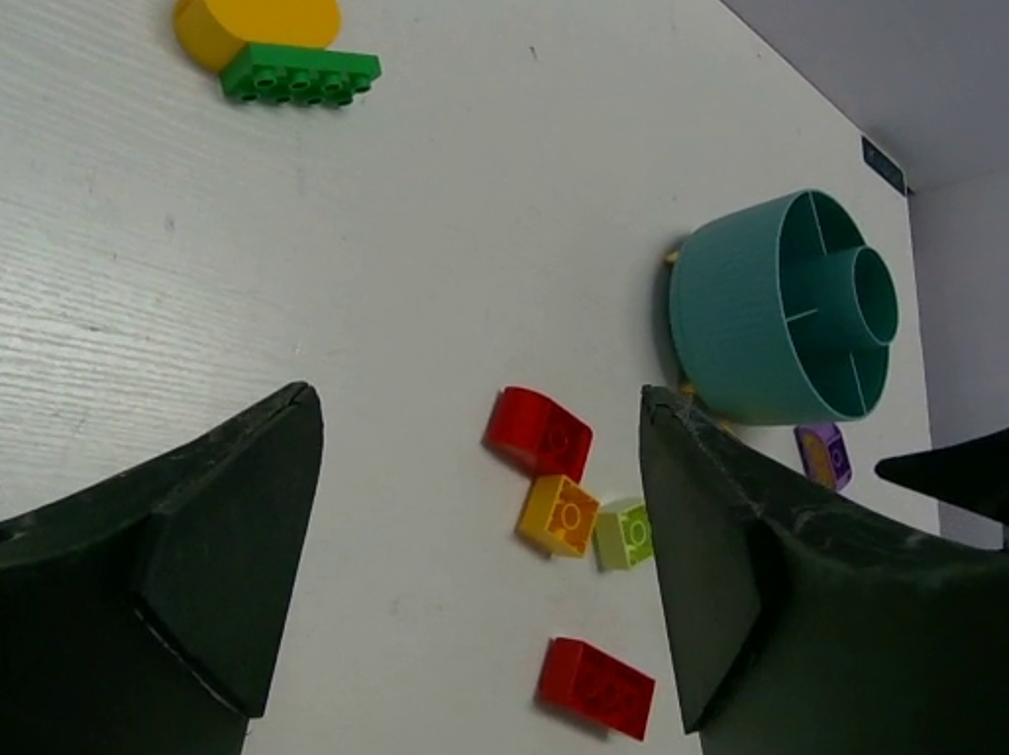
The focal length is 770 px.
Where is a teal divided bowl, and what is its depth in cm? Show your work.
Location: (784, 308)
Edge pixels: (677, 348), (894, 286)
Apparent span = sqrt((894 - 677)^2 + (348 - 286)^2) = 226 px
Actual span: about 14.5 cm
Distance = focal length * actual span / apparent span = 770 * 14.5 / 226 = 49.4 cm
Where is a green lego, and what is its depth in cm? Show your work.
Location: (265, 73)
Edge pixels: (222, 70), (373, 80)
Apparent span = sqrt((373 - 222)^2 + (80 - 70)^2) = 151 px
Actual span: about 6.5 cm
Distance = focal length * actual span / apparent span = 770 * 6.5 / 151 = 33.1 cm
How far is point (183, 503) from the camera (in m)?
0.087
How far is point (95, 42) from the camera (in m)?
0.300
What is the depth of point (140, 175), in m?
0.302
